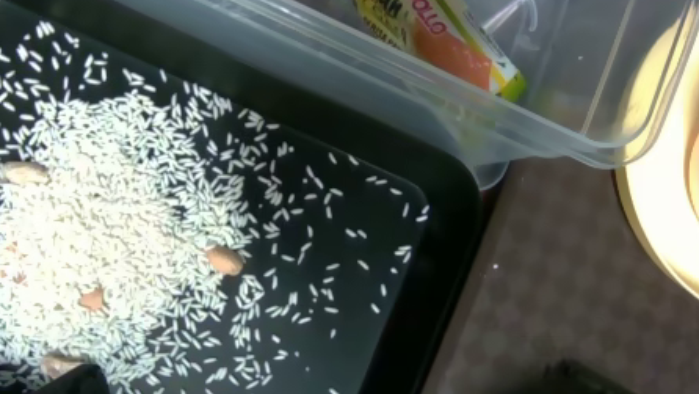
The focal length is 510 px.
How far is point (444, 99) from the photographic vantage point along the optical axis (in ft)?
0.556

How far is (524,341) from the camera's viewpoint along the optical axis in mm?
276

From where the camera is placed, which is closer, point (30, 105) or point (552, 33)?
point (30, 105)

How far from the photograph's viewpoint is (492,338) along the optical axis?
0.893 feet

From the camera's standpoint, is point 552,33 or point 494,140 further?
point 552,33

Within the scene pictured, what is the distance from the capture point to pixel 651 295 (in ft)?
0.964

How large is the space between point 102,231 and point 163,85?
7.6 centimetres

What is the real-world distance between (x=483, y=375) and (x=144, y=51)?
23.7 cm

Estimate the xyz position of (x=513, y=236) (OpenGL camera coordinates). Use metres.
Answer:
(0.088, -0.021, -0.279)

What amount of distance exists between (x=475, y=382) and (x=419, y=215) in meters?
0.092

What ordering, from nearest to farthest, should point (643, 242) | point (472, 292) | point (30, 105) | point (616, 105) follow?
1. point (616, 105)
2. point (30, 105)
3. point (472, 292)
4. point (643, 242)

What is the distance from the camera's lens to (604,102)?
0.206m

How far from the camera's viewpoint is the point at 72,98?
0.236 metres

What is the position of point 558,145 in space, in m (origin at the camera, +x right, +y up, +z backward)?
(0.071, 0.017, -0.177)

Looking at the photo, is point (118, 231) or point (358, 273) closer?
point (118, 231)

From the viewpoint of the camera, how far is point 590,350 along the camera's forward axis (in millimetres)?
284

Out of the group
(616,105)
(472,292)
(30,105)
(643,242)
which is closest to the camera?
(616,105)

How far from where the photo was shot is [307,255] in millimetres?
254

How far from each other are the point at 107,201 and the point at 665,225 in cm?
29.8

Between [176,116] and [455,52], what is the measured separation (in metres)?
0.142

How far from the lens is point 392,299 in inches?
10.30

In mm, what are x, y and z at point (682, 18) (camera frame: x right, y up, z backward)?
(119, 64, -189)

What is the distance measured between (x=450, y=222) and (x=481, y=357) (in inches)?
2.99
